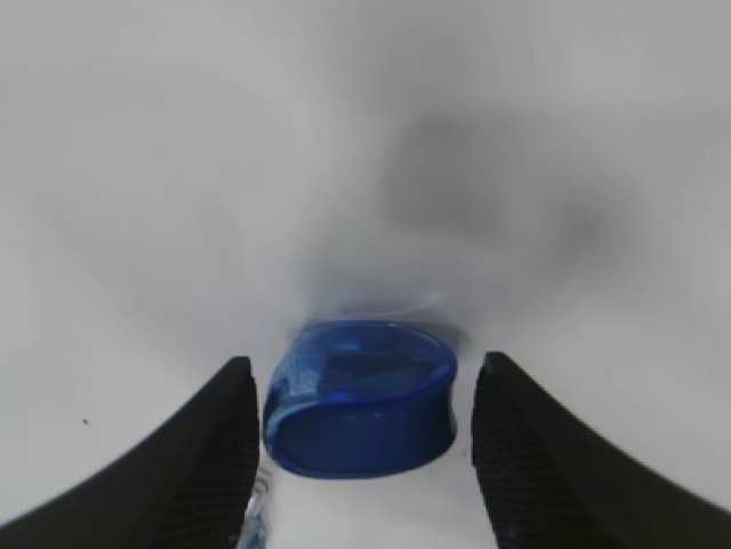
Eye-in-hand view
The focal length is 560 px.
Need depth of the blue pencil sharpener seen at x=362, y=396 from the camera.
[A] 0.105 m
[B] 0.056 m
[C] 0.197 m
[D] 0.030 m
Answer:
A
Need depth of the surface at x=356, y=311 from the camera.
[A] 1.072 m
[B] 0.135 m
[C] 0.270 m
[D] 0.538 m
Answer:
B
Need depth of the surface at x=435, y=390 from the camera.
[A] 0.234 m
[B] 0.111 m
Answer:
B
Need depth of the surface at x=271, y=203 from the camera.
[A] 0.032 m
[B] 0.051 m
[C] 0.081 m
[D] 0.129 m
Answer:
D
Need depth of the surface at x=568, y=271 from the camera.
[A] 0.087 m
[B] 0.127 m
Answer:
B
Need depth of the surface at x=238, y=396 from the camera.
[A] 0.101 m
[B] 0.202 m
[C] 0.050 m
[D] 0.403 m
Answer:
A
